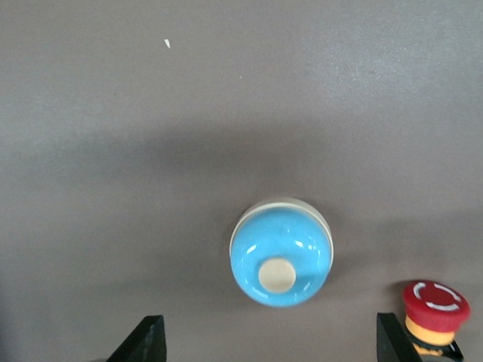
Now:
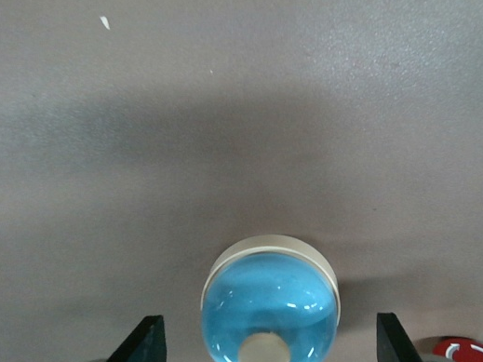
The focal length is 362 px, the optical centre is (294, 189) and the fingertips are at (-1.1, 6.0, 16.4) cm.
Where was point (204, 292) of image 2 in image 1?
[231, 240]
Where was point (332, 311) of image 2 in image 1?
[327, 254]
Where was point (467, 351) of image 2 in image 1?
[431, 288]
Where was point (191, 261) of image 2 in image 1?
[220, 218]
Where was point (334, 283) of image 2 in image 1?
[330, 236]
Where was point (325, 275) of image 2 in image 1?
[323, 228]
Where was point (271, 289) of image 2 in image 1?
[283, 231]
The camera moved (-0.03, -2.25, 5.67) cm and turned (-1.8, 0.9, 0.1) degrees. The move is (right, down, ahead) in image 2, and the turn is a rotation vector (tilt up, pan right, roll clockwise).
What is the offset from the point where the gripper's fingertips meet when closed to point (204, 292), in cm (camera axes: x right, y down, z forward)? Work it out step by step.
Same point in image 1: (231, 240)
Lens distortion: small
Corrected for the turn = (231, 240) rotated by (1.8, -0.9, -0.1) degrees = (225, 229)
Parallax in y = 229 - 292 = -63 px
Pixels from centre = 229 - 189 = 40 px
Depth = (focal length · move down - pixels from centre · move ahead) / parallax = (362 · (-2.25) - 40 · 5.67) / (-63) = (-814.5 - 226.8) / (-63) = -1041.3 / (-63) = 16.5 cm
Right of the camera = (x - centre x) · depth / focal length = (204 - 294) · 16.5 / 362 = -4.1 cm
Down from the camera = (y - centre y) · depth / focal length = (292 - 189) · 16.5 / 362 = 4.7 cm
From the fingertips = (right, down, depth) - fingertips = (-4.1, 4.7, 16.5) - (-1.1, 6.0, 16.4) = (-3.0, -1.3, 0.1) cm
Would closing now pinch that exact spot? maybe
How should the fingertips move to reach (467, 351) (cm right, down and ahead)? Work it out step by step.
Same point in image 1: (431, 288)
Lens distortion: small
Corrected for the turn = (431, 288) rotated by (1.8, -0.9, -0.1) degrees = (424, 275)
Parallax in y = 275 - 351 = -76 px
Pixels from centre = 275 - 189 = 86 px
Depth = (focal length · move down - pixels from centre · move ahead) / parallax = (362 · (-2.25) - 86 · 5.67) / (-76) = (-814.5 - 487.62) / (-76) = -1302.12 / (-76) = 17.1 cm
Right of the camera ≈ 8.3 cm
Down from the camera ≈ 7.8 cm
From the fingertips = (right, down, depth) - fingertips = (8.3, 7.8, 17.1) - (-1.1, 6.0, 16.4) = (9.4, 1.8, 0.7) cm
Would closing now pinch that exact spot? no
